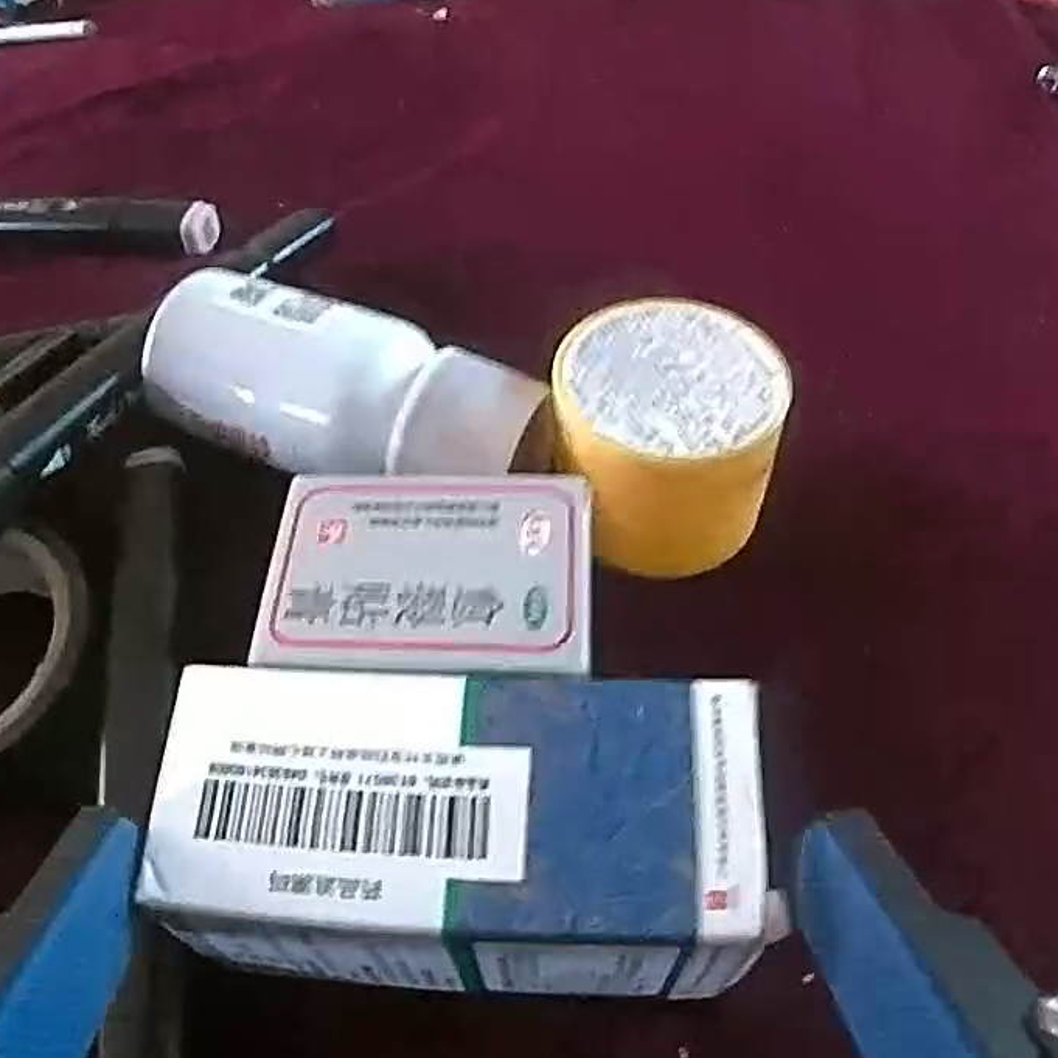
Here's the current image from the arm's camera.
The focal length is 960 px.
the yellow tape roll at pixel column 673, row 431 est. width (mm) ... 38
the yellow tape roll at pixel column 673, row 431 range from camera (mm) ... 148
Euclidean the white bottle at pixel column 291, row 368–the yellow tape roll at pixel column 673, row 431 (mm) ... 69
